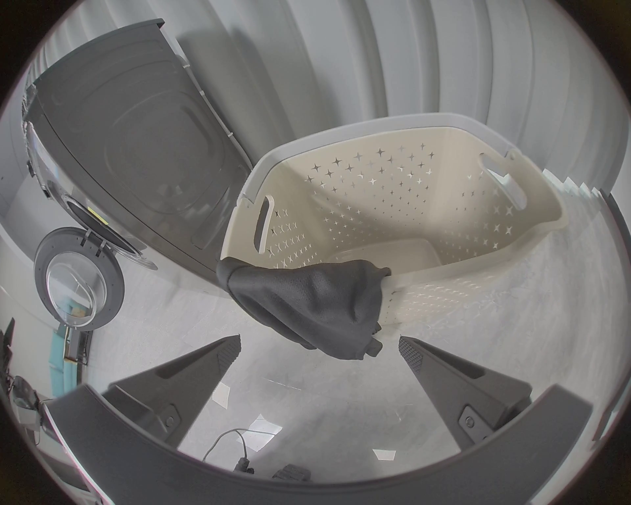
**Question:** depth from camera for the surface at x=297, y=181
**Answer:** 32.1 centimeters.

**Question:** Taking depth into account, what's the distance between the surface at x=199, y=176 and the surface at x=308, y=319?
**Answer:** 42.7 centimeters.

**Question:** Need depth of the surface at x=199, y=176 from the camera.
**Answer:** 35.0 centimeters.

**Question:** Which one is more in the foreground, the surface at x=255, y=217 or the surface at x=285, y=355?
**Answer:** The surface at x=255, y=217.

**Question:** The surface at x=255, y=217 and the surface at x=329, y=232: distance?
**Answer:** 25.7 centimeters.

